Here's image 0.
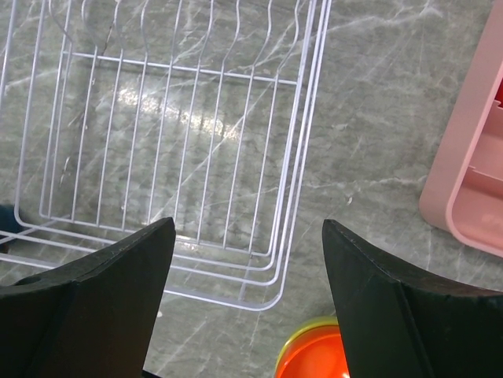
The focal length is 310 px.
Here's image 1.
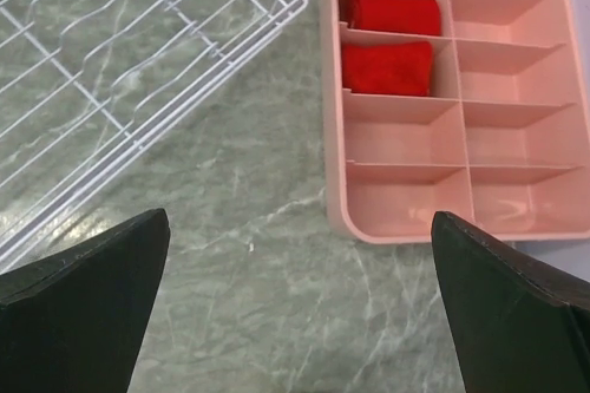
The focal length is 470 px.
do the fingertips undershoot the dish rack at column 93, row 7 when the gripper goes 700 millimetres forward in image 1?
no

